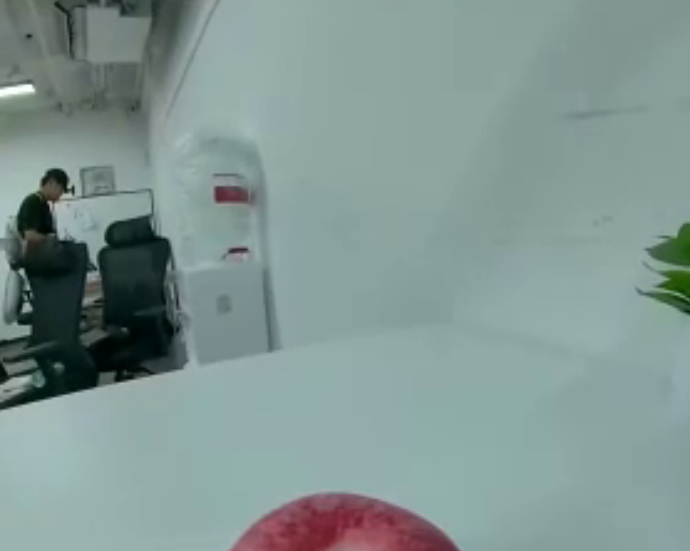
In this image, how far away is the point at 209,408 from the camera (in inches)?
12.48

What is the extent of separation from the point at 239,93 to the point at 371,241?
110.0 cm

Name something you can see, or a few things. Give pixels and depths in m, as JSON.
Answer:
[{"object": "white dispenser", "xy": [222, 246], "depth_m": 1.365}]

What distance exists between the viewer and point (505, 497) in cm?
18.0

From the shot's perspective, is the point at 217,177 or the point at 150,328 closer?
the point at 217,177

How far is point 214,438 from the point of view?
10.37 inches

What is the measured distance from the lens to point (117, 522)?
6.45 inches

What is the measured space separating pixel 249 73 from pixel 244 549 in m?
1.645

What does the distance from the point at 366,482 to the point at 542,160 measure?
18.79 inches

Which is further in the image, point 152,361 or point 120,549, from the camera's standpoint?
point 152,361

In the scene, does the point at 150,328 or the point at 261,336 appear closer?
the point at 261,336

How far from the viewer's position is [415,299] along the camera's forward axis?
71.5 cm

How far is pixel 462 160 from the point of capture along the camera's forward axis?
611mm

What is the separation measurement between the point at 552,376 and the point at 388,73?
2.161ft

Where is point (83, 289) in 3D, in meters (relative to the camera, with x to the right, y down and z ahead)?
(-1.130, -0.005, 1.467)

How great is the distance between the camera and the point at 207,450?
0.246 m

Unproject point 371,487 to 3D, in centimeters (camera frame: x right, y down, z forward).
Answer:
(1.6, 12.4, 19.6)

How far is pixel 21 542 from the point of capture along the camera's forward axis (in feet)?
0.452
